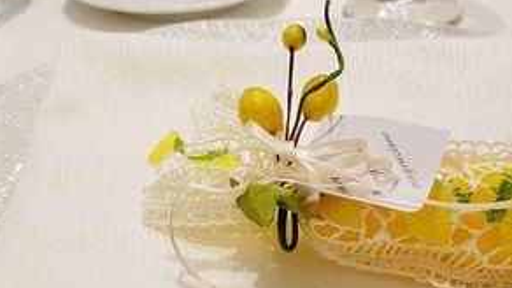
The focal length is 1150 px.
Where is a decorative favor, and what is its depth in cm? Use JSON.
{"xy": [365, 188], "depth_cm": 42.4}
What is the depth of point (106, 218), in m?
0.464
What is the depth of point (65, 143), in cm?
50.5
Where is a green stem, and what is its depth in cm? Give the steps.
Pixel: (321, 83)
Edge pixels: (295, 141), (330, 0)
Apparent size = √((330 − 295)² + (141 − 0)²) = 145 px
Actual size ≈ 5.8 cm
Distance = focal length × actual size / apparent size = 1150 × 5.8 / 145 = 46.0 cm
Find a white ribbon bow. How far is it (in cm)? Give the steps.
Pixel: (328, 164)
Edge pixels: (244, 127), (397, 180)
Apparent size = √((397 − 244)² + (180 − 127)²) = 162 px
Actual size ≈ 6.1 cm
Distance = focal length × actual size / apparent size = 1150 × 6.1 / 162 = 43.3 cm
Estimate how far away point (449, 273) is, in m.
0.435
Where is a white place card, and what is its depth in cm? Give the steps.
Pixel: (397, 150)
Edge pixels: (328, 118), (433, 180)
Apparent size = √((433 − 328)² + (180 − 118)²) = 122 px
Actual size ≈ 4.8 cm
Distance = focal length × actual size / apparent size = 1150 × 4.8 / 122 = 45.2 cm
